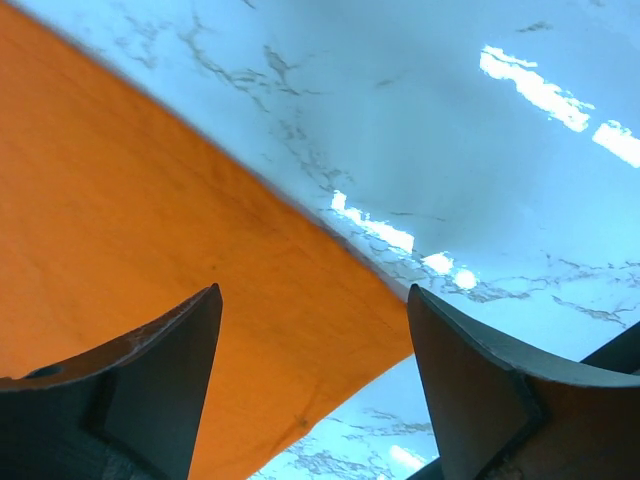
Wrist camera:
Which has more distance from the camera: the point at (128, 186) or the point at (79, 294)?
the point at (79, 294)
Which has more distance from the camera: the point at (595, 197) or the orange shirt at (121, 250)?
the orange shirt at (121, 250)
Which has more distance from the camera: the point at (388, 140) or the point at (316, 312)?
the point at (316, 312)
